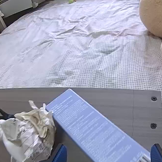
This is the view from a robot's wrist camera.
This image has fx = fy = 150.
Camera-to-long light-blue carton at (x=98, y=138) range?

0.144 meters

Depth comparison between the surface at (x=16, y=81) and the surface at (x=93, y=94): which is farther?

The surface at (x=16, y=81)

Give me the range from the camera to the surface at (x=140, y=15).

0.528 meters

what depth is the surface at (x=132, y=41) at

0.533 meters

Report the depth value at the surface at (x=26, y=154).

0.147 meters

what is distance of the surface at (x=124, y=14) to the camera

0.797 meters

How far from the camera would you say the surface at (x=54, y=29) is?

0.793 meters

